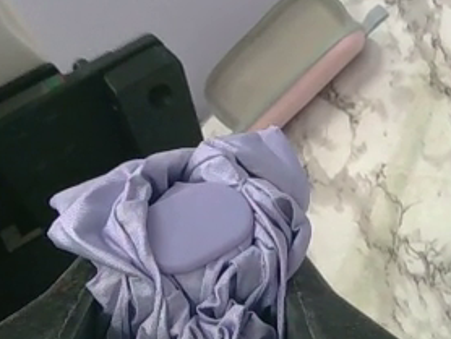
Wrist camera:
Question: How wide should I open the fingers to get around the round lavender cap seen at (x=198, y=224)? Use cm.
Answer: 1.9 cm

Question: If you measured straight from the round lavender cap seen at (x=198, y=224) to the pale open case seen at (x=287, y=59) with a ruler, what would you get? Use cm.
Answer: 60.3 cm

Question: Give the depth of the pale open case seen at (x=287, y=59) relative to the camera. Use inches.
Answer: 27.4 in

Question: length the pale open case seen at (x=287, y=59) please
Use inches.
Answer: 7.1 in

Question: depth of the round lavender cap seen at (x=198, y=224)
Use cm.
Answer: 11.2 cm

